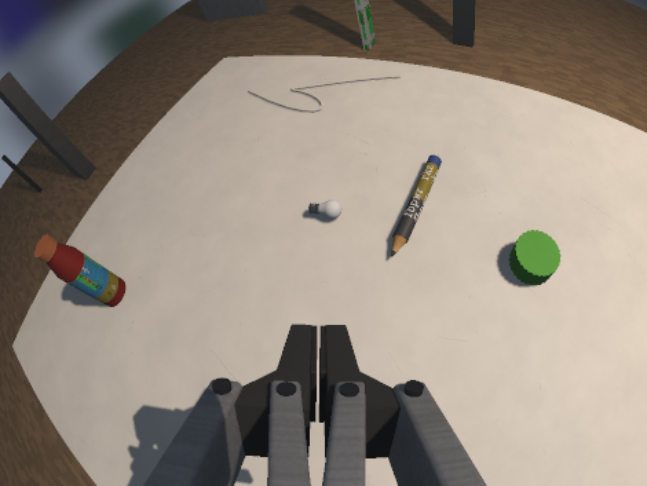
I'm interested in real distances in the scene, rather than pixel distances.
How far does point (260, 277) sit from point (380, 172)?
184 mm

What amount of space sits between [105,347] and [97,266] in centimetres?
10.7

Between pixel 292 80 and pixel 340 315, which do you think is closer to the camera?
pixel 340 315

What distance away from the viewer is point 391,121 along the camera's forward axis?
0.421m

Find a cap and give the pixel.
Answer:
(534,258)

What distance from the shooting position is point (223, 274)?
14.09 inches

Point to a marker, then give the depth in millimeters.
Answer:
(416, 204), 329 millimeters

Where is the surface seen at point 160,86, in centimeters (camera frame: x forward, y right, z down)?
(226.4, -133.8, -130.0)

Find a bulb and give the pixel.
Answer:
[326, 208]

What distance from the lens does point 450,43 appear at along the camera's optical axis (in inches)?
66.16

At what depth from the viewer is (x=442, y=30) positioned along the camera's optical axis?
70.08 inches

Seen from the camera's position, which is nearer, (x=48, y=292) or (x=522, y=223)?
(x=522, y=223)

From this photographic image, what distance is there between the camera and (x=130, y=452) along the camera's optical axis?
10.61 inches

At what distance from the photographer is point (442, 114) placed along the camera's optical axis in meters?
0.409

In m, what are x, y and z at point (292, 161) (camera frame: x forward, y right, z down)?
(0.422, -0.041, -0.107)

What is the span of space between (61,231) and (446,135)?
2237 millimetres

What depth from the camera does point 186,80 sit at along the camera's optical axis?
7.093 ft

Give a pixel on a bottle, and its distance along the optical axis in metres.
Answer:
(80, 271), 0.309 metres

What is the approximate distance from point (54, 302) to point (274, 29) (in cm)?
263.2

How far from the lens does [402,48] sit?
67.96 inches

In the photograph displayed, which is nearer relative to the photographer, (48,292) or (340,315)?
(340,315)
